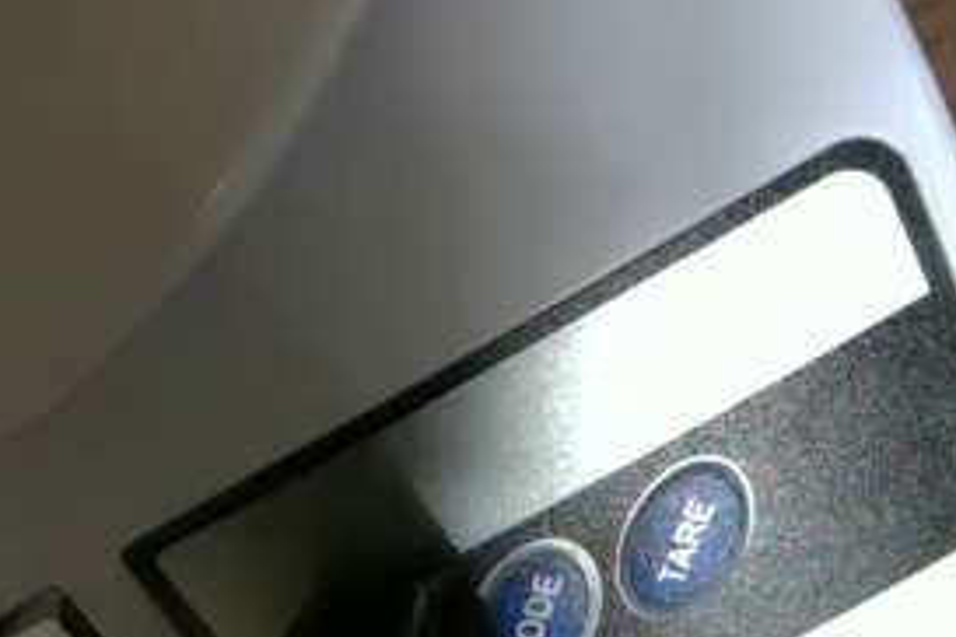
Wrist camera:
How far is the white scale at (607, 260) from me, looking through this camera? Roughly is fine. 9 cm.
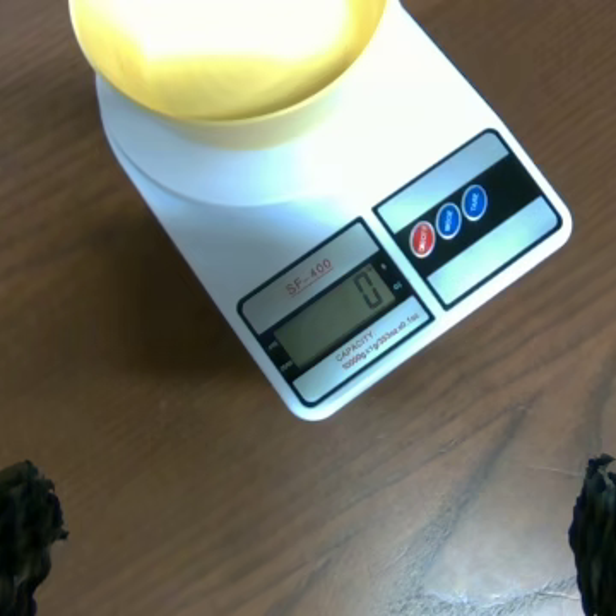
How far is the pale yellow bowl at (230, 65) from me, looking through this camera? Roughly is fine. 24 cm.
